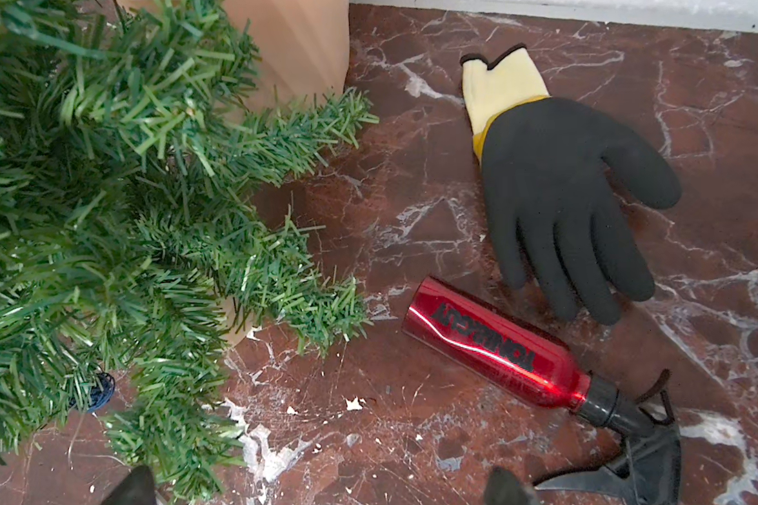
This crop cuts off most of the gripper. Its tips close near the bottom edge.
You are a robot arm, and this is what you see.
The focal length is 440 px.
How far in front of the tool tip does the glove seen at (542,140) sit along the approach axis, ignoring sideways offset?
A. 19.8 cm B. 29.1 cm C. 13.4 cm
B
If I wanted my jaws lined up with the glove, how far would I slide sideways?
A. left 18.4 cm B. right 18.4 cm
B
